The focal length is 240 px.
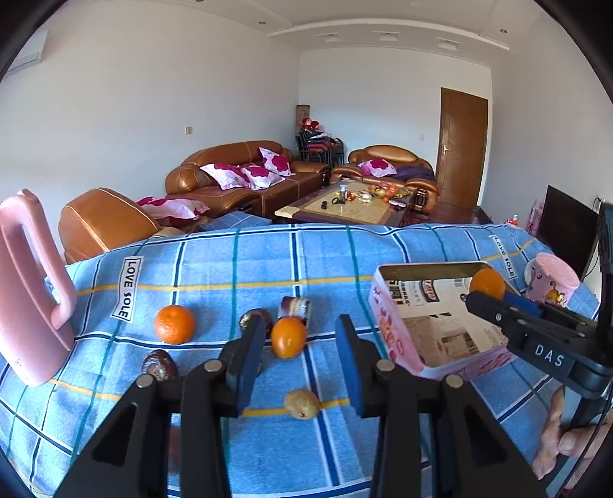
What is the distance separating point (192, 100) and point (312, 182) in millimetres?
1856

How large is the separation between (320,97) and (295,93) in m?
0.467

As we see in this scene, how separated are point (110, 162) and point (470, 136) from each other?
5.023 meters

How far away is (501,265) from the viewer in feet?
1.012

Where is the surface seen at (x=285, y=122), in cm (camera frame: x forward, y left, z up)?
(356.3, 25.0, 243.0)

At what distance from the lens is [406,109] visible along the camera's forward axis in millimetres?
3106

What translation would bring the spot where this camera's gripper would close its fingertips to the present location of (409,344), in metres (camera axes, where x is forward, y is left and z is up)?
(0.041, -0.092, -0.034)

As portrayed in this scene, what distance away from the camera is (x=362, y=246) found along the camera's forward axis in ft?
1.039

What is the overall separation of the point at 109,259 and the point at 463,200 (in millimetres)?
4677

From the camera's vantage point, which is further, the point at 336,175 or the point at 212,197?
the point at 336,175

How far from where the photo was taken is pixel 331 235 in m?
0.322

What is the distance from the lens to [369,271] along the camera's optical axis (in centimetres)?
30.4

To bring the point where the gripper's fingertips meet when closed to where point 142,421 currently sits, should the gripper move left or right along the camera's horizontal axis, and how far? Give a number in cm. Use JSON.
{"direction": "left", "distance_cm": 4.6}

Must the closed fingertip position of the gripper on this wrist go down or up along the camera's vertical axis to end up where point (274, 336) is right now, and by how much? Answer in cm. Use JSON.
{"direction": "down", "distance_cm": 3.6}

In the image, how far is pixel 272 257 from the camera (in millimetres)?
302

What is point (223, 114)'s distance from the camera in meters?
2.436

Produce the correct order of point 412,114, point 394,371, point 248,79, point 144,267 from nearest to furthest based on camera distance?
point 394,371 → point 144,267 → point 248,79 → point 412,114

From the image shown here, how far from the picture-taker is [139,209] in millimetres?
848

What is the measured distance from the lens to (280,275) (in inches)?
11.58

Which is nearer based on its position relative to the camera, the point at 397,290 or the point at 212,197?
the point at 397,290

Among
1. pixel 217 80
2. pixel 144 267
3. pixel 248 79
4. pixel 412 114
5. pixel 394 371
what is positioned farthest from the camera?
pixel 412 114

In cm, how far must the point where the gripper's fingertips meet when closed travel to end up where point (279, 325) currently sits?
9.5

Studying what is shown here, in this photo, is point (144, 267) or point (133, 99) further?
point (133, 99)

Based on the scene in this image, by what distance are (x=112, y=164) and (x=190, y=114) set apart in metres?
1.073

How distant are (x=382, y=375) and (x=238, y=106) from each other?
3.421m

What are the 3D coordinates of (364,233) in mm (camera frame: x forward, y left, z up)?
(330, -94, 42)

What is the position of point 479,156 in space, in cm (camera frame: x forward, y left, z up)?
(290.6, -315.4, 184.8)
